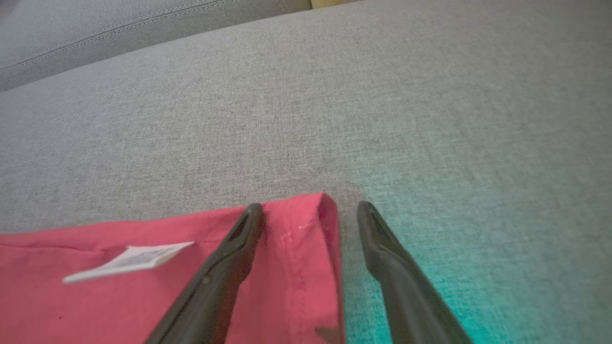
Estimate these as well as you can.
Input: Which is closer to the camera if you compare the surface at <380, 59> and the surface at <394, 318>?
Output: the surface at <394, 318>
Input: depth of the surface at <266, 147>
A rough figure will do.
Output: 12 centimeters
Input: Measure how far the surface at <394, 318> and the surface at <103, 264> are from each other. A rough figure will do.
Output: 12 centimeters
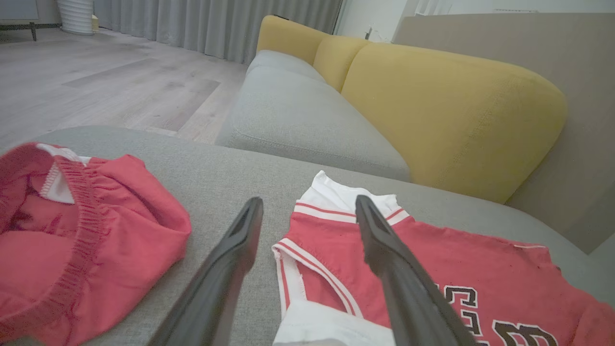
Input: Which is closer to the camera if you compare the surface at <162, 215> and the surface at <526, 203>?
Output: the surface at <162, 215>
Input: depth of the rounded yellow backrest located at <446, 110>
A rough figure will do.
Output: 67 centimeters
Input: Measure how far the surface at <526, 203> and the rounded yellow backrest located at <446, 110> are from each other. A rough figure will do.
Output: 39 centimeters
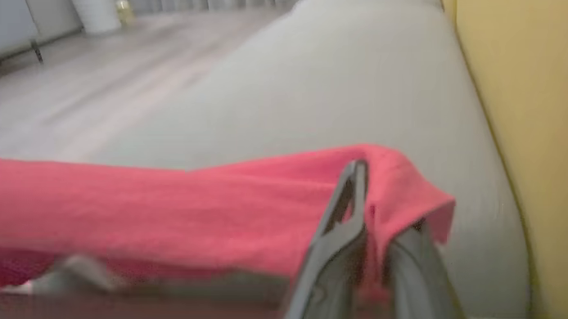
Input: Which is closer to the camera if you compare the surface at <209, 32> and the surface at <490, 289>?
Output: the surface at <490, 289>
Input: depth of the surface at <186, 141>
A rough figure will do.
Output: 54 centimeters
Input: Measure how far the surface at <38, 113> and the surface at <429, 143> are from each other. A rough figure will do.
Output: 186 centimeters
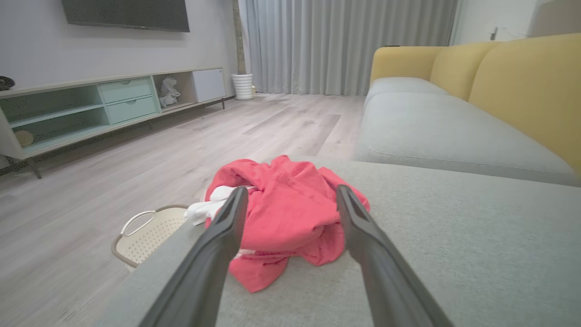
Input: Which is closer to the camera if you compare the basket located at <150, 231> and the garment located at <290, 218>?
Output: the garment
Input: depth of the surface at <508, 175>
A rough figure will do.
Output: 54 centimeters
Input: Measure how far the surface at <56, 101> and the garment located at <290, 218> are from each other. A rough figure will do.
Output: 209 centimeters
